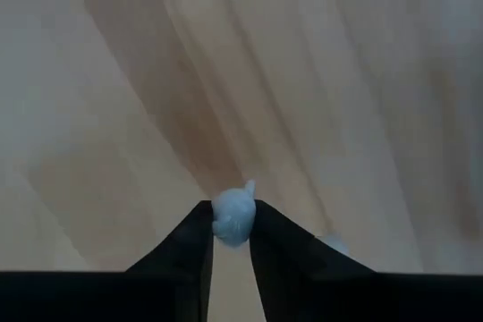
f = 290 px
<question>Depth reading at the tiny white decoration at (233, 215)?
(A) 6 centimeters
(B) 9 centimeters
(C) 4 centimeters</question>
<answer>(B)</answer>
